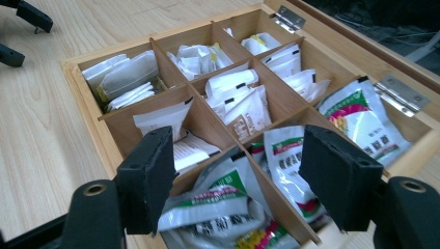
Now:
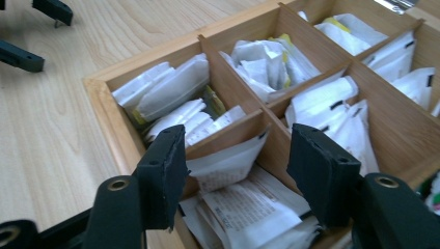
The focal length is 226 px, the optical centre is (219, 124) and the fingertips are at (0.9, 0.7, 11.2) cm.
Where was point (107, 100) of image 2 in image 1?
[77, 75]
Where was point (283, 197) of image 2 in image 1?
[202, 147]
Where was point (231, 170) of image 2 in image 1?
[165, 126]
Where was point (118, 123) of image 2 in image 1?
[85, 90]
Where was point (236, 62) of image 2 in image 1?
[177, 59]
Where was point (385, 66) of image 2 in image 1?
[279, 65]
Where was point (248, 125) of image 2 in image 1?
[177, 93]
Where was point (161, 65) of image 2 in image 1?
[120, 56]
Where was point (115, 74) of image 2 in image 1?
[85, 59]
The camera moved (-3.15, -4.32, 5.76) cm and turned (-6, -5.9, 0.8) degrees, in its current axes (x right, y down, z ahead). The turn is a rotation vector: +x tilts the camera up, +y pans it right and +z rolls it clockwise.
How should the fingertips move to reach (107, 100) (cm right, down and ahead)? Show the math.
Same point in image 1: (77, 75)
Lens distortion: small
With the camera's turn undone = (77, 75) rotated by (6, 5.9, -0.8) degrees = (104, 55)
Parallax in y = 55 - 100 = -45 px
Pixels from centre = 55 - 124 = -69 px
Depth = (focal length * move down - pixels from centre * move ahead) / parallax = (226 * (-4.32) - (-69) * 5.76) / (-45) = (-976.32 - (-397.44)) / (-45) = -578.88 / (-45) = 12.9 cm
Right of the camera = (x - centre x) * depth / focal length = (107 - 219) * 12.9 / 226 = -6.4 cm
Down from the camera = (y - centre y) * depth / focal length = (100 - 124) * 12.9 / 226 = -1.4 cm
Offset = (right, down, depth) - fingertips = (-6.4, -1.4, 12.9) - (0.9, 0.7, 11.2) = (-7.3, -2.1, 1.7) cm
Between the fingers? no
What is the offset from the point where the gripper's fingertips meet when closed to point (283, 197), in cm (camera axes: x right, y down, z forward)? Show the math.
Same point in image 1: (202, 147)
Lens distortion: small
With the camera's turn undone = (202, 147) rotated by (6, 5.9, -0.8) degrees = (226, 123)
Parallax in y = 123 - 197 = -74 px
Pixels from centre = 123 - 124 = -1 px
Depth = (focal length * move down - pixels from centre * move ahead) / parallax = (226 * (-4.32) - (-1) * 5.76) / (-74) = (-976.32 - (-5.76)) / (-74) = -970.56 / (-74) = 13.1 cm
Right of the camera = (x - centre x) * depth / focal length = (283 - 219) * 13.1 / 226 = 3.7 cm
Down from the camera = (y - centre y) * depth / focal length = (197 - 124) * 13.1 / 226 = 4.2 cm
Offset = (right, down, depth) - fingertips = (3.7, 4.2, 13.1) - (0.9, 0.7, 11.2) = (2.8, 3.5, 1.9) cm
Between the fingers? no
